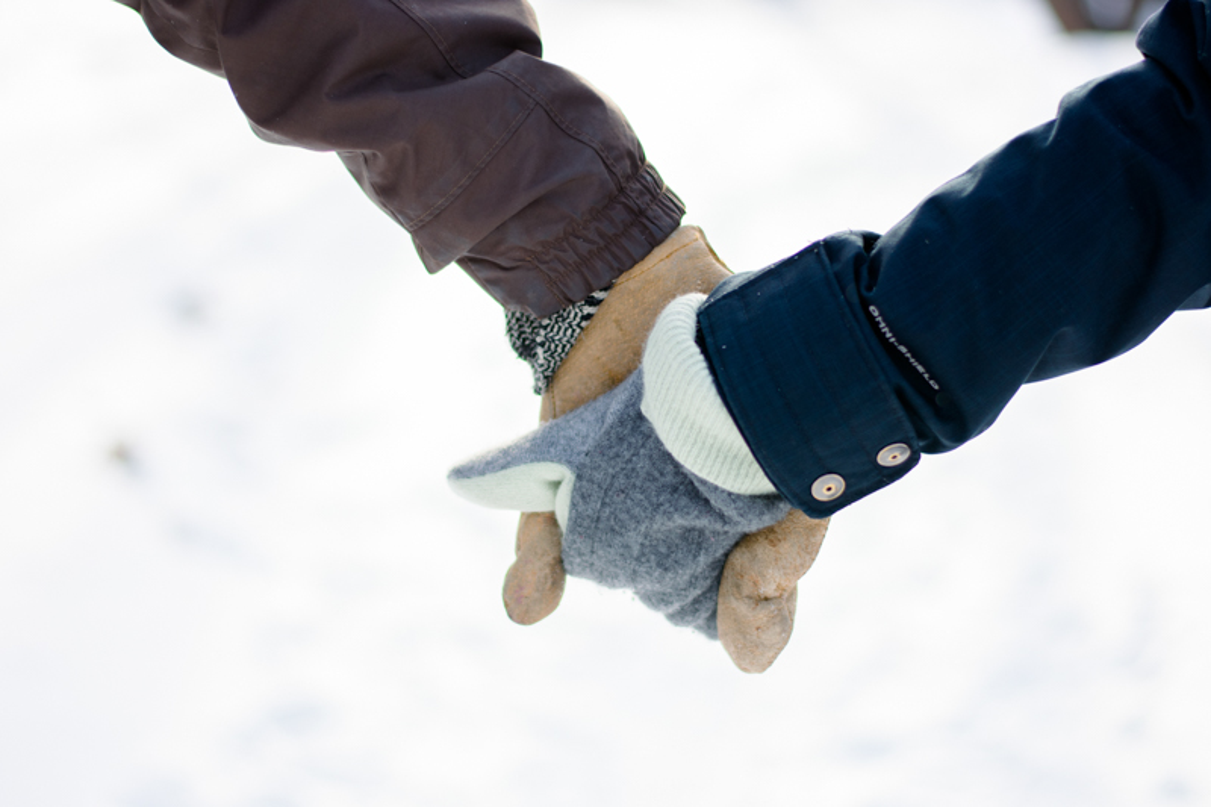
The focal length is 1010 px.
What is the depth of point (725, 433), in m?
0.492
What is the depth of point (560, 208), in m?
0.569
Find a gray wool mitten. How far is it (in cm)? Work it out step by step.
Pixel: (624, 504)
Edges: (506, 447), (727, 556)
Size in the image = √((727 - 506)² + (556 - 447)²) = 246 px
Physical size ≈ 13.4 cm
Depth = focal length × physical size / size in the image = 1010 × 13.4 / 246 = 55.0 cm
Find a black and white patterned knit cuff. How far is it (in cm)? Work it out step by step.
Pixel: (548, 336)
Edges: (523, 358), (607, 288)
Size in the image = √((607 - 523)² + (358 - 288)²) = 109 px
Physical size ≈ 6.6 cm
Depth = focal length × physical size / size in the image = 1010 × 6.6 / 109 = 61.2 cm
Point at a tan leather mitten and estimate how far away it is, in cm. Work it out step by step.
Pixel: (601, 373)
Edges: (613, 285), (744, 669)
Size in the image = √((744 - 613)² + (669 - 285)²) = 406 px
Physical size ≈ 23.1 cm
Depth = focal length × physical size / size in the image = 1010 × 23.1 / 406 = 57.5 cm
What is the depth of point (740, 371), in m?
0.485
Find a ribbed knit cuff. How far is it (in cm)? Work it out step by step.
Pixel: (694, 405)
Edges: (657, 320), (733, 492)
Size in the image = √((733 - 657)² + (492 - 320)²) = 188 px
Physical size ≈ 9.3 cm
Depth = focal length × physical size / size in the image = 1010 × 9.3 / 188 = 50.0 cm
